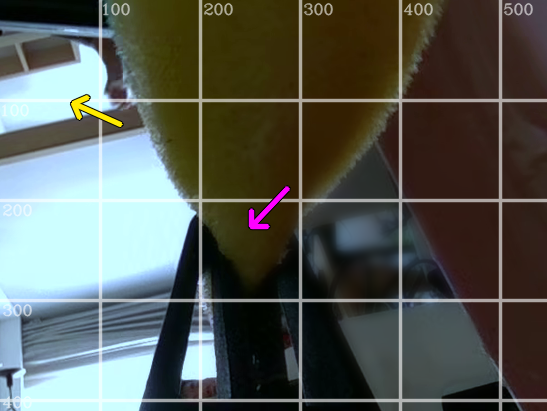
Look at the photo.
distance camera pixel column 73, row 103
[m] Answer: 4.01
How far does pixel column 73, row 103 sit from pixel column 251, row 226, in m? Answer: 4.22
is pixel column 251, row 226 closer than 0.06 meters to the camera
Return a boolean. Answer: false
